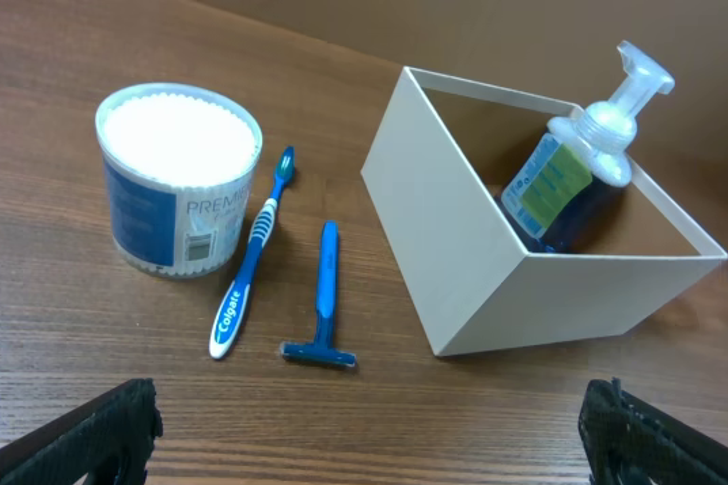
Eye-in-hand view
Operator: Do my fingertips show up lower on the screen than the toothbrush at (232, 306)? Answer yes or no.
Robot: yes
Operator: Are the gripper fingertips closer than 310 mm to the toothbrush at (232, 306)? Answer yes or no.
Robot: yes
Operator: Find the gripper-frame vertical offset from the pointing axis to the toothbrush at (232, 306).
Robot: down by 67 mm
